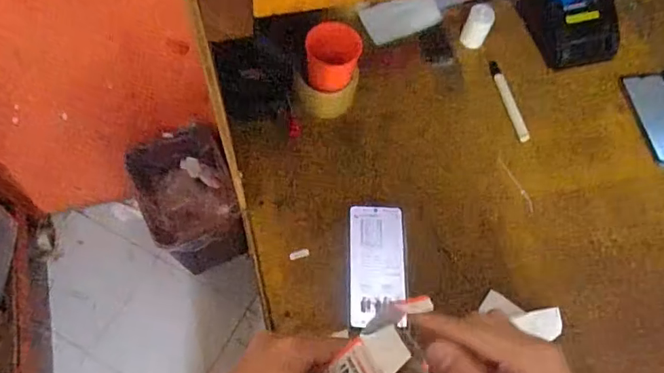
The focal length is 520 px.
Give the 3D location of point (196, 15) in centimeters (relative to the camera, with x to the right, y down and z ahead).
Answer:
(-9.5, -12.0, 36.3)

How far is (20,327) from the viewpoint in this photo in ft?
3.92

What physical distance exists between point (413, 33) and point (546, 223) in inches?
14.47

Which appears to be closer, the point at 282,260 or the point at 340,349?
the point at 340,349

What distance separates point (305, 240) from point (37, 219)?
1.06 meters

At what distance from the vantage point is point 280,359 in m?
0.36

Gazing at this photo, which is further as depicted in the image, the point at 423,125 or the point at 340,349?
the point at 423,125

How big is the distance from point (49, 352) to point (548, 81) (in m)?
1.37

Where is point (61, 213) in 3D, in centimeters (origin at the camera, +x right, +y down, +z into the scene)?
(-76.0, 7.5, 145.4)

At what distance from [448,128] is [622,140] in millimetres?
267

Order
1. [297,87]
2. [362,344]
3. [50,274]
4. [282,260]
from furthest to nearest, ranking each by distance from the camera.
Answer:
[50,274], [297,87], [282,260], [362,344]

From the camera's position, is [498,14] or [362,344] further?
[498,14]

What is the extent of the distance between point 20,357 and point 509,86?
1.19 metres

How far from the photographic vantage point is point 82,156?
4.820ft

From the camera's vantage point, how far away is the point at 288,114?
740mm

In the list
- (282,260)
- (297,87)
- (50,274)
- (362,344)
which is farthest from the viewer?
(50,274)

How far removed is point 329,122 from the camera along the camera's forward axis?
75.9 centimetres

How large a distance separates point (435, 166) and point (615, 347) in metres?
0.33

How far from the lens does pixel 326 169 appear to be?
731mm

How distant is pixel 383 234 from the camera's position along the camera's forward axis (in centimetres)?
68.5

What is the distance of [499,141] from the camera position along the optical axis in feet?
2.55

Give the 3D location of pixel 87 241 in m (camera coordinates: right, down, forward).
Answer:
(-0.699, 0.156, 1.478)

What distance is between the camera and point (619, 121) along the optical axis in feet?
2.63
